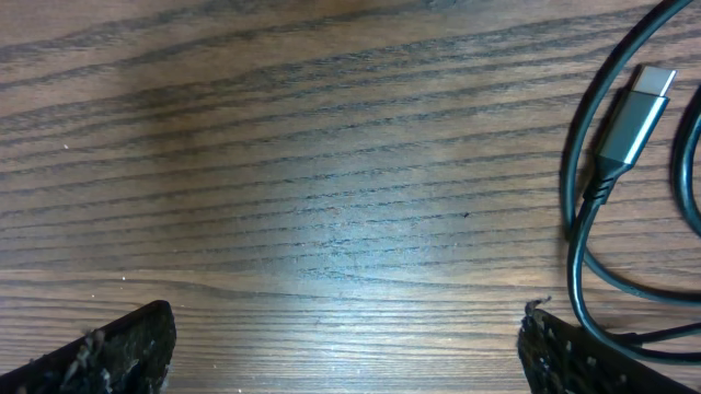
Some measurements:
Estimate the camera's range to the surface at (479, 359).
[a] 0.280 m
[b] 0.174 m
b
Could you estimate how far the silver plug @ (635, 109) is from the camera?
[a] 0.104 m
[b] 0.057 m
a
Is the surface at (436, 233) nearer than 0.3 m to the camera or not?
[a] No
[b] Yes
b
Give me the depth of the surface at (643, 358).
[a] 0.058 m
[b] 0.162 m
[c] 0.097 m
b
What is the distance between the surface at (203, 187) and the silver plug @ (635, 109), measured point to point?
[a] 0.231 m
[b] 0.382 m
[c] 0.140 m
c
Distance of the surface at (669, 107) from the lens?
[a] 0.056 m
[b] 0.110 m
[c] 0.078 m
b
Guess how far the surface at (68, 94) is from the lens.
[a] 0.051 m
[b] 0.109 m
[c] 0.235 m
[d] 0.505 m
b
